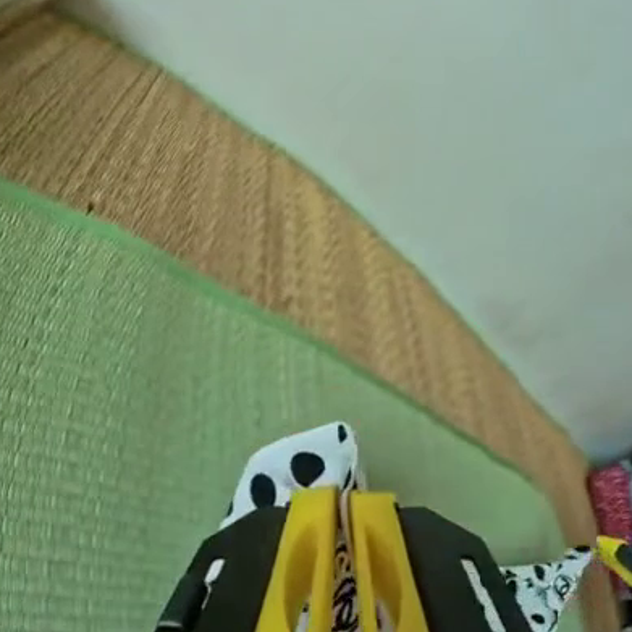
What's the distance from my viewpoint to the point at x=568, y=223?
25.0in

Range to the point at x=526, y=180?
23.1in

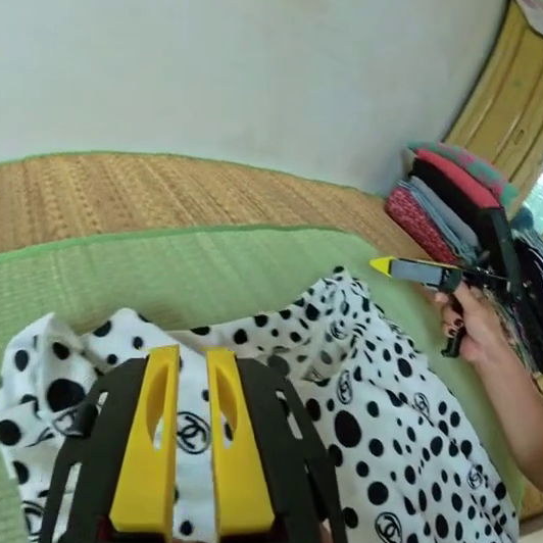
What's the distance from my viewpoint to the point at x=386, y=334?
16.2in

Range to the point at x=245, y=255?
15.7in

